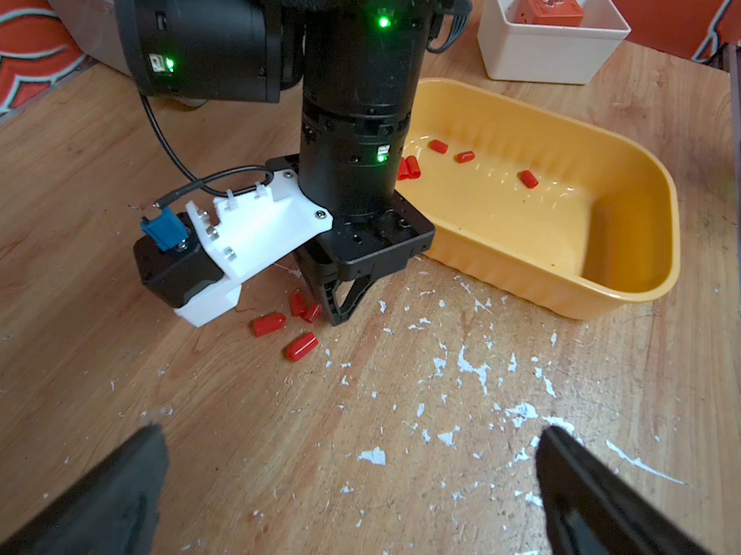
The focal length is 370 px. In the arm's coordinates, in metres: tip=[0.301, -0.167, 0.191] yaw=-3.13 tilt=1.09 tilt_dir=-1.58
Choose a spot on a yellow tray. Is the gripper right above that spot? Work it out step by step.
Yellow tray: pixel (575, 243)
Spot straight below the gripper: (337, 486)
Error right in the picture ≈ 0.220 m
Error up in the picture ≈ 0.177 m
Picture right, in the arm's axes = (cos(yaw), sin(yaw)) = (cos(-3.13), sin(-3.13)) = (-1.000, -0.012)
Picture up, in the arm's axes = (-sin(yaw), cos(yaw)) = (0.012, -1.000)
Move = error right * picture right + error up * picture up = 0.220 * (-1.000, -0.012) + 0.177 * (0.012, -1.000) = (-0.218, -0.180) m
New position = tip + move = (0.301, -0.167) + (-0.218, -0.180) = (0.083, -0.347) m
Length of the move = sqrt((-0.218)^2 + (-0.180)^2) = 0.283 m
Lined up (within 0.02 m)? 0.283 >= 0.02, so no
